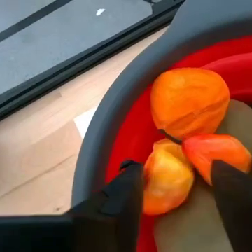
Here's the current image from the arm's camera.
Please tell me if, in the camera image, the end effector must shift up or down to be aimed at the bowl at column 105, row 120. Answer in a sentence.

Go up to aim at the bowl at column 105, row 120.

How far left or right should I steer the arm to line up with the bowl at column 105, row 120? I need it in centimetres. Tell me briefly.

Something like 3.6 centimetres left.

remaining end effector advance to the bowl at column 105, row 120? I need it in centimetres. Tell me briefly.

1.5 centimetres.

